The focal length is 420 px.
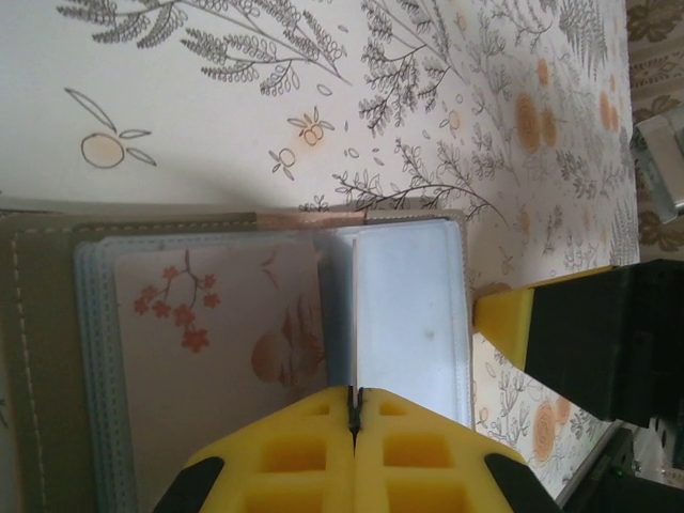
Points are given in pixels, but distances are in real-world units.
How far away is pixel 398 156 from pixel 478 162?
70 mm

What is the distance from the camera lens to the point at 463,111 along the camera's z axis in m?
0.211

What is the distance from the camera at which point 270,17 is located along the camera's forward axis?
5.00 inches

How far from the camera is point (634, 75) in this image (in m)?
0.573

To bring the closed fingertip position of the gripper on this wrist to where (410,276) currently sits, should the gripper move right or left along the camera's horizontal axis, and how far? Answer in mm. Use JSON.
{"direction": "right", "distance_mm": 22}

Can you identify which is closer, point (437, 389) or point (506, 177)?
point (437, 389)

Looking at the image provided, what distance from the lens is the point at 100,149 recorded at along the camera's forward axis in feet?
0.303

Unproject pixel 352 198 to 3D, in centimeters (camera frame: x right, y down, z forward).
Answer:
(0.2, -2.1, 15.0)

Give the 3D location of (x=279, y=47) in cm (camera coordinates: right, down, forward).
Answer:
(-2.1, -6.5, 12.9)

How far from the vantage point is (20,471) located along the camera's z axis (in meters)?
0.079

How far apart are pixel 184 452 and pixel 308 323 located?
0.045 metres

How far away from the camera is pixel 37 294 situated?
8.3 cm

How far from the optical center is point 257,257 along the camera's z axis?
108 millimetres

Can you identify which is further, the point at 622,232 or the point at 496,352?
the point at 622,232

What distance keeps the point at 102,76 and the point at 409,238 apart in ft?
0.344

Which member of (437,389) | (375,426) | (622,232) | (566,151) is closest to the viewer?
(375,426)

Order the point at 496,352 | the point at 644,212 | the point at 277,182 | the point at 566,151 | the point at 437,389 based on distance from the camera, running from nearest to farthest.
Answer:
the point at 277,182 → the point at 437,389 → the point at 496,352 → the point at 566,151 → the point at 644,212

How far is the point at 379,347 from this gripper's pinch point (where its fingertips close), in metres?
0.046

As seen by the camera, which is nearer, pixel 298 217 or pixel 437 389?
pixel 298 217

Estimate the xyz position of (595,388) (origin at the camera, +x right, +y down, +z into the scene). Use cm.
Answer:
(9.5, 5.0, 15.7)

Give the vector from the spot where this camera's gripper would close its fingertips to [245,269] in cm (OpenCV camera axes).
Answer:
(-2.7, -3.1, 1.2)

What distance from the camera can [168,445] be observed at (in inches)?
3.63

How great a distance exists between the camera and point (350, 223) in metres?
0.147

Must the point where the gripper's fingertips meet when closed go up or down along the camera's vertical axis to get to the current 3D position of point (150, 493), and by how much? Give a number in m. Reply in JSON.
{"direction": "down", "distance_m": 0.017}

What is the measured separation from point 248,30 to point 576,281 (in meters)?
0.146

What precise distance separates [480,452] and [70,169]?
0.096 m

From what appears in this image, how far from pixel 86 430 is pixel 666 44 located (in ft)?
2.421
